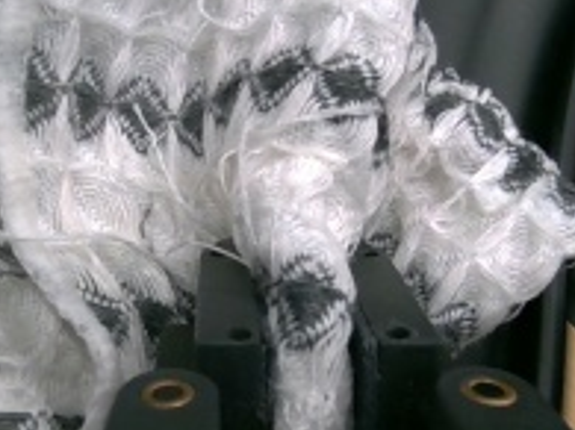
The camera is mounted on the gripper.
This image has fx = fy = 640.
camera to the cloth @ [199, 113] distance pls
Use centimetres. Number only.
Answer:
11.3
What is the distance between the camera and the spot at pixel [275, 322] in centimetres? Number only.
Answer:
8.5
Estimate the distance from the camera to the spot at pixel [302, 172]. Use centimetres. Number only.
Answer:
9.6
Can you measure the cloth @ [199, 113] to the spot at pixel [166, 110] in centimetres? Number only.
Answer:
0.6
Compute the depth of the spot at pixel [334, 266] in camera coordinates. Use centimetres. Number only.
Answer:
8.9
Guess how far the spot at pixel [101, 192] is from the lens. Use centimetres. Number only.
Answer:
11.0
